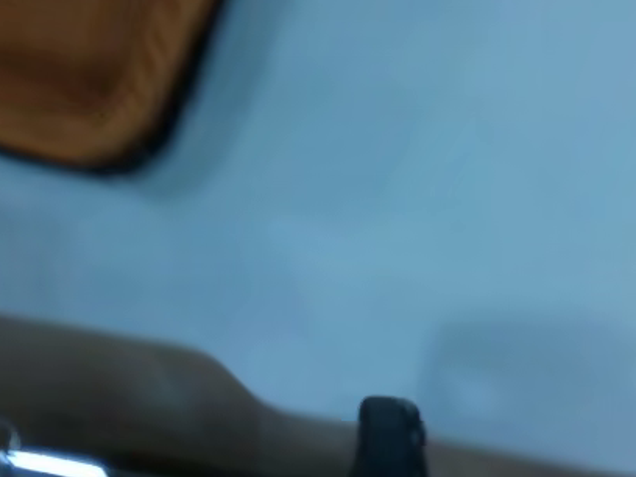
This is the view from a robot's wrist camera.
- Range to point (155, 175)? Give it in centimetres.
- It's 53.8 centimetres away.
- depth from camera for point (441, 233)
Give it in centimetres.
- Its depth is about 52.4 centimetres.
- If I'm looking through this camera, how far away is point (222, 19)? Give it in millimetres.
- It's about 538 millimetres away.
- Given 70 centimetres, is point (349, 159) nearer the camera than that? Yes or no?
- Yes
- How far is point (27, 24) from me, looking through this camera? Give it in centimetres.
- I'd say 53.8 centimetres.
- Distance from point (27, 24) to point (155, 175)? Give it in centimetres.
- approx 11.4 centimetres
